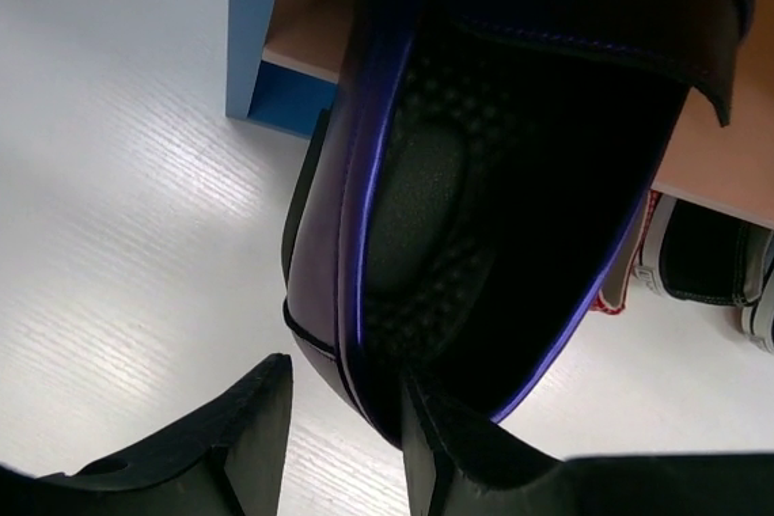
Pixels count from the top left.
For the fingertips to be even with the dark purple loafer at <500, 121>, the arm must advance 84 millimeters.
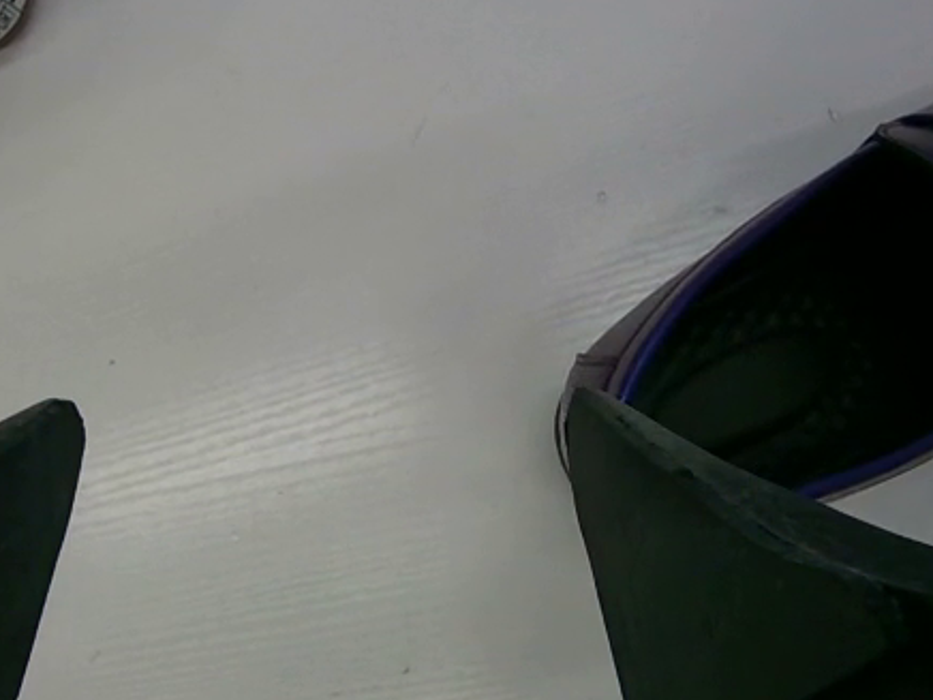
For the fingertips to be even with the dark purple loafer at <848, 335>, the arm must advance 93 millimeters.
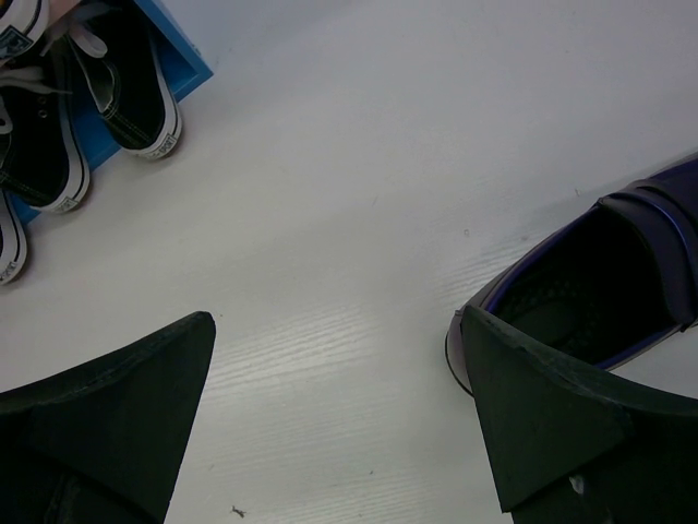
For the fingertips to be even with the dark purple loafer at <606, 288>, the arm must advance 94 millimeters.
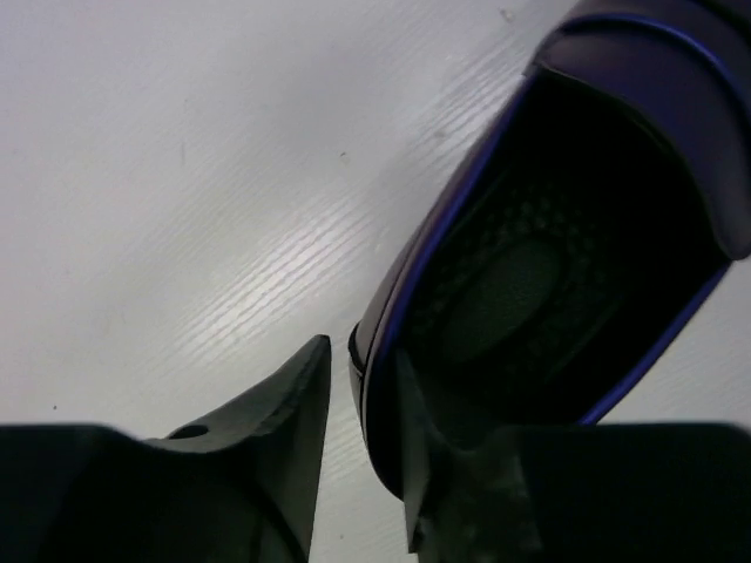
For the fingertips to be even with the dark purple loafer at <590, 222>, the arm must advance 50 millimeters.
